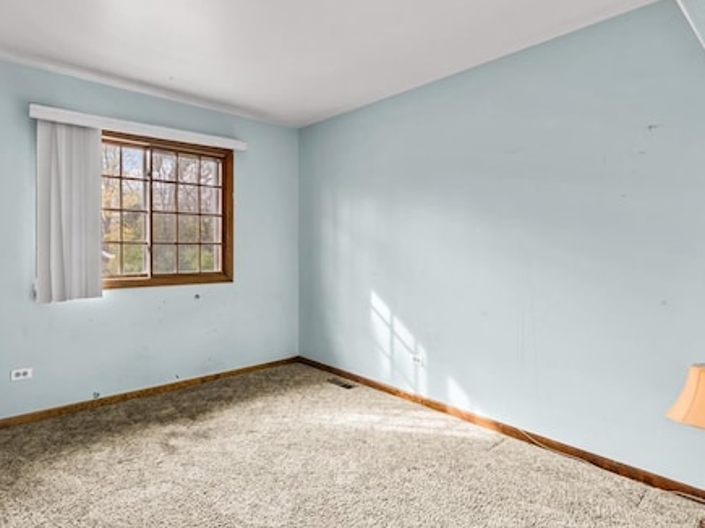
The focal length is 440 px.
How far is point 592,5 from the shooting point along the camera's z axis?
94.1 inches

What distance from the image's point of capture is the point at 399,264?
3.65 meters

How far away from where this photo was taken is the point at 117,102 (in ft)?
10.6

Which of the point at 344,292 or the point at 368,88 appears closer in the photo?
the point at 368,88

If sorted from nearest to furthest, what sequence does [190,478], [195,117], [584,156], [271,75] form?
[190,478] → [584,156] → [271,75] → [195,117]

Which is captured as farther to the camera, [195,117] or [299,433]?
[195,117]

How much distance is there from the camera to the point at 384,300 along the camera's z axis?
3.78m

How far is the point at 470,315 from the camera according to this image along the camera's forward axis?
3.18m

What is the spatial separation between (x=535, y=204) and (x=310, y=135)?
94.9 inches

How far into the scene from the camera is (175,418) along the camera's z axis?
298cm

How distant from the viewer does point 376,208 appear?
3815 mm

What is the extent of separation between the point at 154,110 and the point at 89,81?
511 mm

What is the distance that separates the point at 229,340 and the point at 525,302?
2567 millimetres

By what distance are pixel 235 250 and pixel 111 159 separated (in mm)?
1330

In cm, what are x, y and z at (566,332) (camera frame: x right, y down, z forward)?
(124, 40, 272)

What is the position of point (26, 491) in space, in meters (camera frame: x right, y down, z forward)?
(-1.60, 1.11, 2.00)

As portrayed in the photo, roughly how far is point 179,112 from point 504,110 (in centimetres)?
260

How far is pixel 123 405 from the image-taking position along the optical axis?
3.18m

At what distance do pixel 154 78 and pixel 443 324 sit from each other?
2.86m

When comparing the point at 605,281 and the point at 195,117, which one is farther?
the point at 195,117

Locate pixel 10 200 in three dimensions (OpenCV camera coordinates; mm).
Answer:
(-2332, -437, 2722)

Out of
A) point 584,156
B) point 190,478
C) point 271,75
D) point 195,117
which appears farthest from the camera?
point 195,117

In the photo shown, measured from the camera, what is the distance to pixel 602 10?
8.02ft
